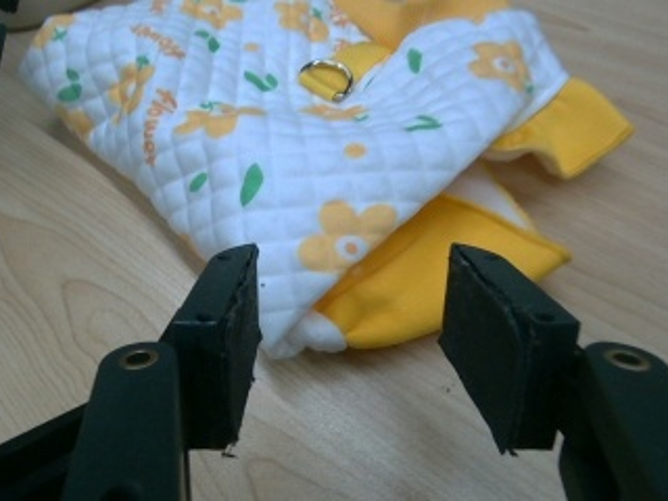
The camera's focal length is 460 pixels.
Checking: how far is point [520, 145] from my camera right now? 16.7 centimetres
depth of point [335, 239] 13.4 centimetres
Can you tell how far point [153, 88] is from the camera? 16.5 centimetres
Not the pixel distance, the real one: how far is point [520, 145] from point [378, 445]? 11.5 centimetres
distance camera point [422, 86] 18.0 centimetres
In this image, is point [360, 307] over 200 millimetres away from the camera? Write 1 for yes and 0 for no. 0
